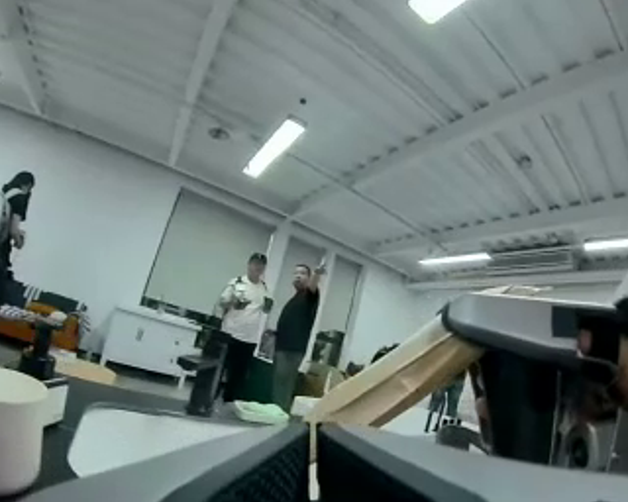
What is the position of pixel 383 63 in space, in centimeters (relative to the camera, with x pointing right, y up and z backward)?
(49.0, 132.1, -191.5)

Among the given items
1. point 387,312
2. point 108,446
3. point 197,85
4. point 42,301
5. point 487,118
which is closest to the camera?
point 108,446

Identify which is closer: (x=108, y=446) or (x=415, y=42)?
(x=108, y=446)

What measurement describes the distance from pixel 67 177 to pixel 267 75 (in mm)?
2821

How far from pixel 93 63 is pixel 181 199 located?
2001 mm

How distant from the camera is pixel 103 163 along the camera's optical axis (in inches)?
129.51

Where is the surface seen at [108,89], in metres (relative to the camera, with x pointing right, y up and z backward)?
(-2.091, 1.738, -2.542)

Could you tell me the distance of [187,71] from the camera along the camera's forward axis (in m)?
2.281

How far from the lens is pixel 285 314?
2.532 metres

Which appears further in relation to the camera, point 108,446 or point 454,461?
point 108,446

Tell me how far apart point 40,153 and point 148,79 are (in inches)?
75.70

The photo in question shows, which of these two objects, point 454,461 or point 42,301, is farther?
point 42,301

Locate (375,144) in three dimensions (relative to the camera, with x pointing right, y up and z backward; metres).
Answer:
(0.591, 1.030, -2.776)

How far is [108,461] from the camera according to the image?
247 mm

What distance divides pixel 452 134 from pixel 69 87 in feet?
12.639

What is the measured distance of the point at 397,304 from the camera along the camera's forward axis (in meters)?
5.014

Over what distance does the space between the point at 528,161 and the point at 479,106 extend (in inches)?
30.57

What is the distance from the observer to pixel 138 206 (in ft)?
11.460

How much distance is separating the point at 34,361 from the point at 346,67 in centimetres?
237.8

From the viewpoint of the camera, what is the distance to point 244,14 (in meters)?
1.727

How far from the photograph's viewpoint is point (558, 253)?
3169mm

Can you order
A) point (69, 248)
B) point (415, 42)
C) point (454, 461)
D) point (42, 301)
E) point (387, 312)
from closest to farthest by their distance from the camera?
1. point (454, 461)
2. point (415, 42)
3. point (42, 301)
4. point (69, 248)
5. point (387, 312)

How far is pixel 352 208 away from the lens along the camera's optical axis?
396.2 centimetres
